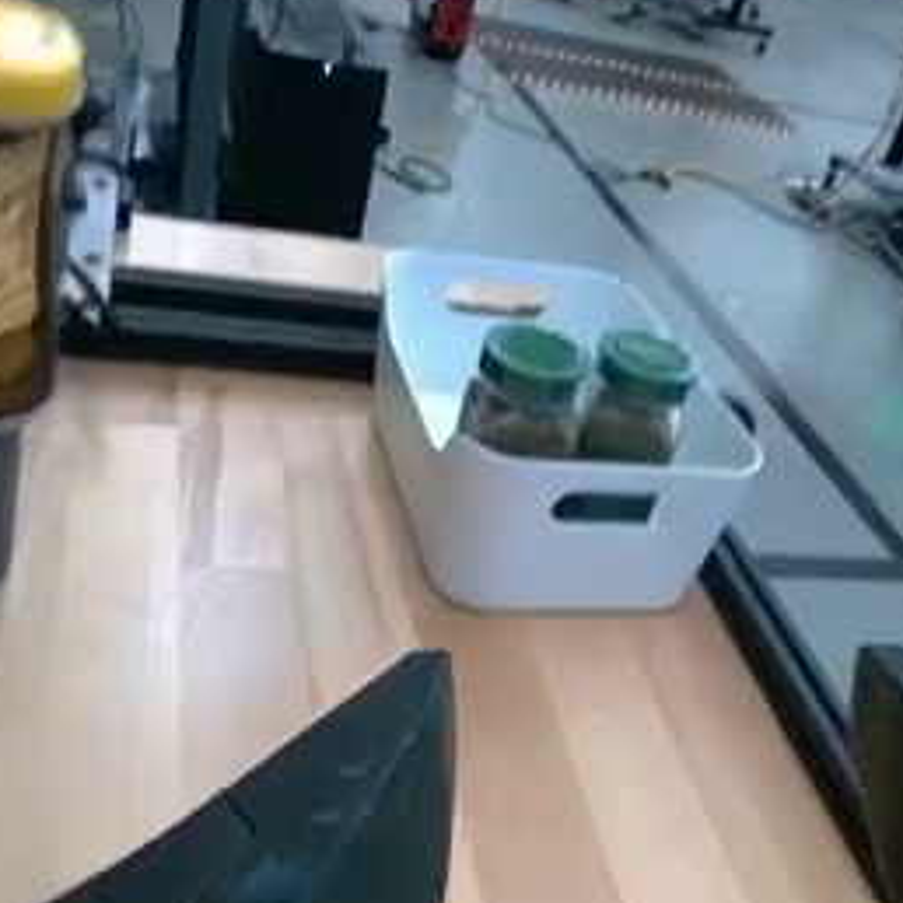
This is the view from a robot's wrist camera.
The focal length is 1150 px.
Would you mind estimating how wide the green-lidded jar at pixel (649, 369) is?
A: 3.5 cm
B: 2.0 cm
A
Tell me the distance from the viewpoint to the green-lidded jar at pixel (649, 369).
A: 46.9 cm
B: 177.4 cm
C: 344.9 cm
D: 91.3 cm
A
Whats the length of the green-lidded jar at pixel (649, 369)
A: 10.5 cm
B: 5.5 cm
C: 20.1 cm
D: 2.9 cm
B
